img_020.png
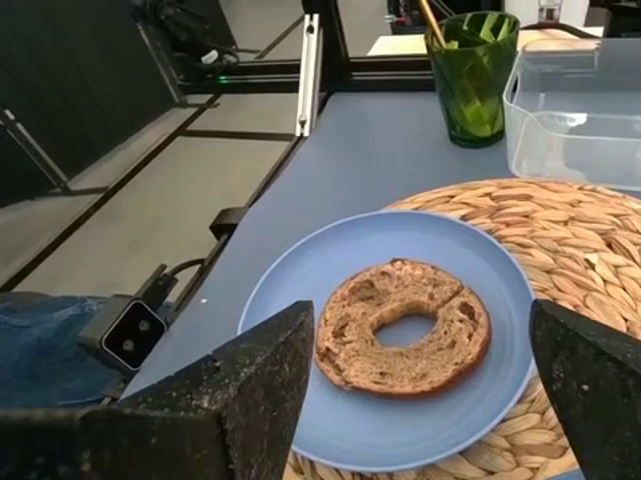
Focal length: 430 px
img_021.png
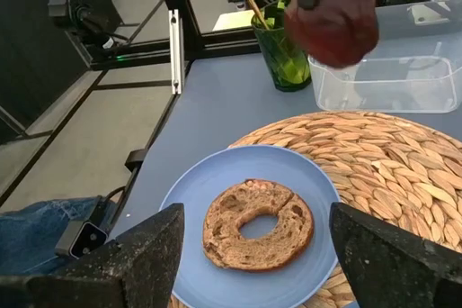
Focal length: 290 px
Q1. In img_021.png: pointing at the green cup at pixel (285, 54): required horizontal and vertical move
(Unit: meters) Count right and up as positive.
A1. 0.072, 0.057

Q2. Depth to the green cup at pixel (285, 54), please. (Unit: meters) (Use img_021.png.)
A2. 0.415

